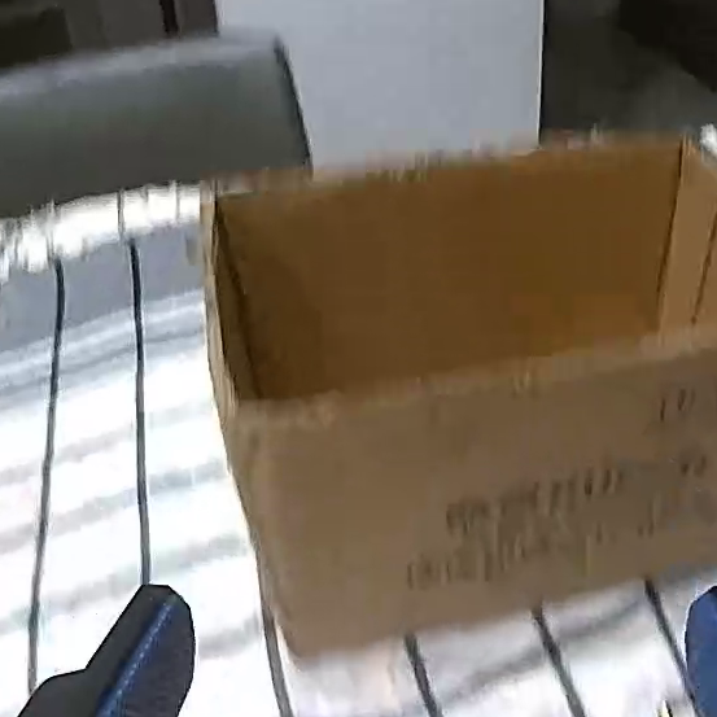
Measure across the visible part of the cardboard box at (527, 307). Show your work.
Real span ≈ 19.6 cm
Opposite edges: (496, 155), (586, 588)
Apparent span = √((586 − 496)² + (588 − 155)²) = 442 px
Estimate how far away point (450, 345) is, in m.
0.412
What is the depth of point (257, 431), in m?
0.227
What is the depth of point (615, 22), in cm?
334.2
